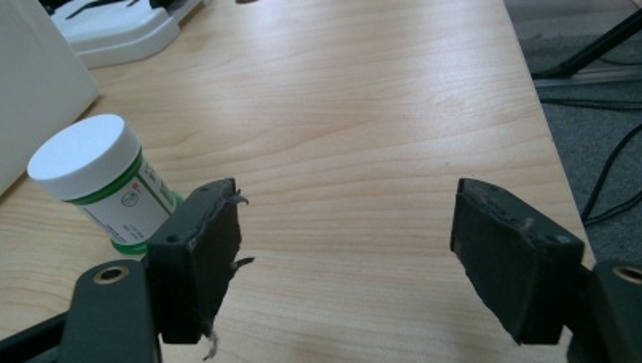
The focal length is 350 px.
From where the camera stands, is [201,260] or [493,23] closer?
[201,260]

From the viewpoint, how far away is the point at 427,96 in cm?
19.8

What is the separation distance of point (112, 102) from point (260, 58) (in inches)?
5.11

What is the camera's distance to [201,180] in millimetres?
190

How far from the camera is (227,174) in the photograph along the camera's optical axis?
18.8 centimetres

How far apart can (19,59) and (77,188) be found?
0.162 metres

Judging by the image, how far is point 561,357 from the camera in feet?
0.309

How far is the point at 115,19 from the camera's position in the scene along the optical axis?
1.141 ft

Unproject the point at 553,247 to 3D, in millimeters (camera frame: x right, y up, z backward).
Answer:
(42, -12, -63)

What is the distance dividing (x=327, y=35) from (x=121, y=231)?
0.708 feet

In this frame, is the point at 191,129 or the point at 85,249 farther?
the point at 191,129

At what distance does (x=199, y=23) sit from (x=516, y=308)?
41.2 cm

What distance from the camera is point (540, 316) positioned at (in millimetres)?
67

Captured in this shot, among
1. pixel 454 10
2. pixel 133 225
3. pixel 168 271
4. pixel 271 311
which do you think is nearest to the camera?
pixel 168 271

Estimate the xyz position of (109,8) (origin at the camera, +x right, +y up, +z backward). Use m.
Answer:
(-0.236, 0.192, -0.380)

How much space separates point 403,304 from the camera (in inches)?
4.68

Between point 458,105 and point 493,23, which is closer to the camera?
point 458,105

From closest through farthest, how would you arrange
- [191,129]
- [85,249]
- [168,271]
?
[168,271], [85,249], [191,129]

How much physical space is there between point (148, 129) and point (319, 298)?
184mm

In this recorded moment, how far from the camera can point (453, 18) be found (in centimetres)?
25.8

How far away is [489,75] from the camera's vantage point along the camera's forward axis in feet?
0.652

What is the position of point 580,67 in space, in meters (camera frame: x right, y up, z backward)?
(0.797, 0.350, -1.063)

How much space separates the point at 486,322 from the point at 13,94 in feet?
0.957
